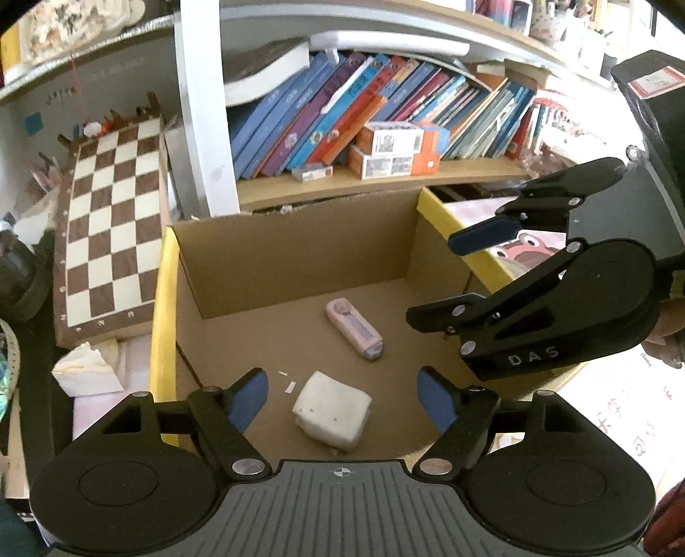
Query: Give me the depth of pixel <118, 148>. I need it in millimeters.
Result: 294mm
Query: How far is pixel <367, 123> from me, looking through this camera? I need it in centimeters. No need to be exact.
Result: 44cm
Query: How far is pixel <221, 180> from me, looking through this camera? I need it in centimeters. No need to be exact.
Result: 35cm
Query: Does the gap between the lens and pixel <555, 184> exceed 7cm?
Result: yep
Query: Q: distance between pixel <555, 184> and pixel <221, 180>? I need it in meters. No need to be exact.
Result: 0.34m
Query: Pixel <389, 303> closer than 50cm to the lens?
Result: yep
